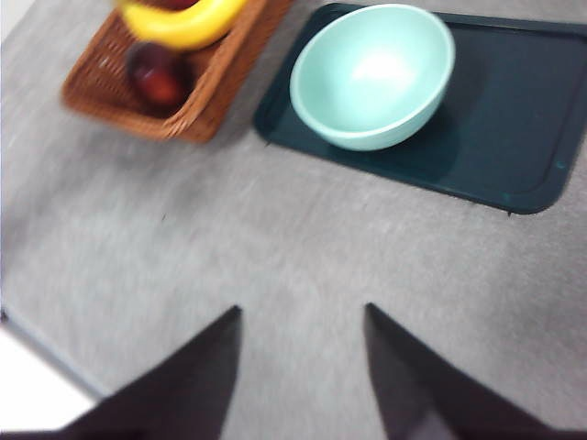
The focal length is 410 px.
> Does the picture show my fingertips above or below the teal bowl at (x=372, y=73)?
Below.
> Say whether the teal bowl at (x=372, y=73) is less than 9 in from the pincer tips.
No.
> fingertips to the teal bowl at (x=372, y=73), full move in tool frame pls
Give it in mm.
right: 63, up: 59 and forward: 285
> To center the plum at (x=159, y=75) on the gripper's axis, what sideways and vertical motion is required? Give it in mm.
left: 138 and up: 56
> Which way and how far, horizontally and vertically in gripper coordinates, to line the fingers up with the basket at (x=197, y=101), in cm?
left: 9.0 and up: 3.7
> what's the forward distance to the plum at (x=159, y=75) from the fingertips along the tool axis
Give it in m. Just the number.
0.324
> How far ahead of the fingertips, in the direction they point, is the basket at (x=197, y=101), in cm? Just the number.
26.9
